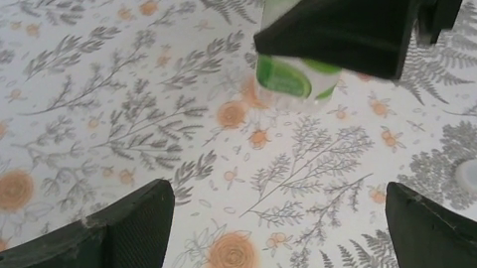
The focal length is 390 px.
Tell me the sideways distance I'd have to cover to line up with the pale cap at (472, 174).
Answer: Right 0.194 m.
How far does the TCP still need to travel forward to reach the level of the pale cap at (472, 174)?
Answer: 0.143 m.
